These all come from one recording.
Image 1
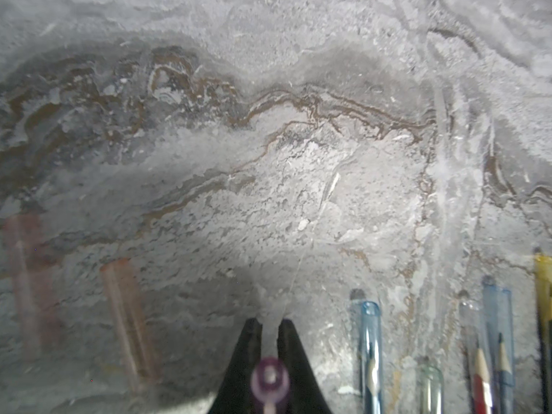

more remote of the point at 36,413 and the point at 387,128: The point at 387,128.
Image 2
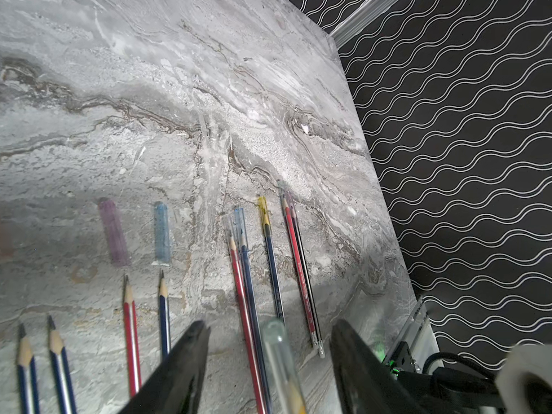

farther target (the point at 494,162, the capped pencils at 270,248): The point at 494,162.
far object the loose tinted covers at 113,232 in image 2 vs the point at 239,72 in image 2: The point at 239,72 in image 2.
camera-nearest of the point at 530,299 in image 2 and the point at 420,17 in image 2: The point at 530,299 in image 2.
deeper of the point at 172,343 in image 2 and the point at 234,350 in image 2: The point at 234,350 in image 2.
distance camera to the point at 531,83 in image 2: 471 mm.
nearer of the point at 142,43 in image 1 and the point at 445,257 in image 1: The point at 142,43 in image 1.
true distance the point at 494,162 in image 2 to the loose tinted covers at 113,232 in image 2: 681 mm.
